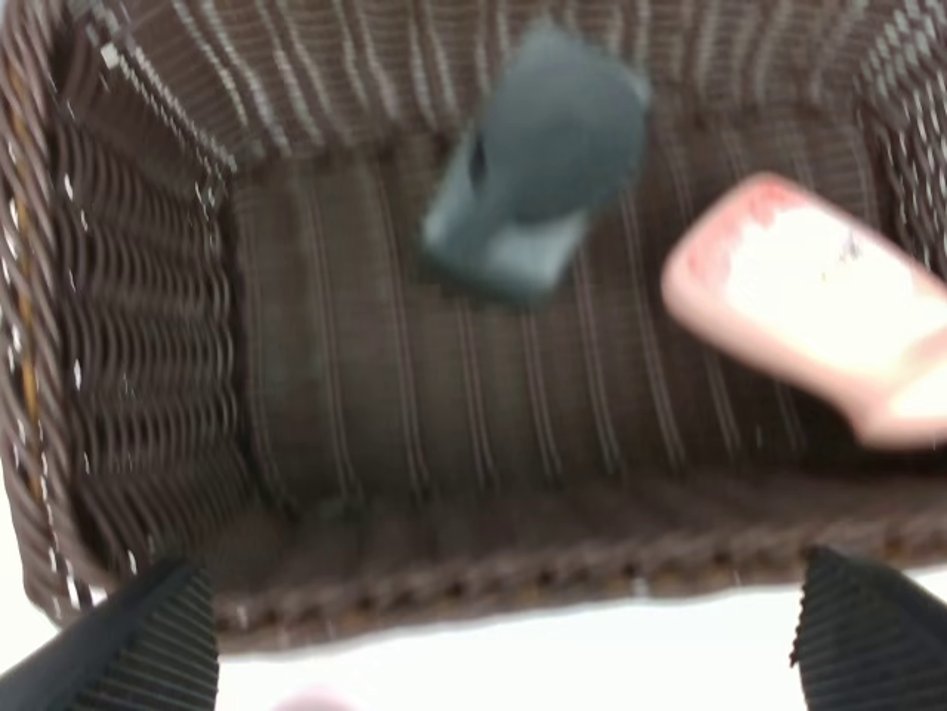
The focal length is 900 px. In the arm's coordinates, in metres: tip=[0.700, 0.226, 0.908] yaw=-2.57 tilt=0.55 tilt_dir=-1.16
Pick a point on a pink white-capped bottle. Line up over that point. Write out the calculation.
Pink white-capped bottle: at (816, 305)
Going straight down, the gripper lands at: (453, 536)
Gap right in the image ≈ 0.104 m
Gap up in the image ≈ 0.062 m
Image right, in the arm's axes = (cos(yaw), sin(yaw)) = (cos(-2.57), sin(-2.57)) = (-0.841, -0.541)
Image up, in the arm's axes = (-sin(yaw), cos(yaw)) = (0.541, -0.841)
Move = gap right × image right + gap up × image up = 0.104 × (-0.841, -0.541) + 0.062 × (0.541, -0.841) = (-0.054, -0.108) m
Goal = tip + move = (0.700, 0.226) + (-0.054, -0.108) = (0.646, 0.118) m
Distance to move = √((-0.054)² + (-0.108)²) = 0.121 m
Lined up already (within 0.02 m)? 0.121 ≥ 0.02, so no
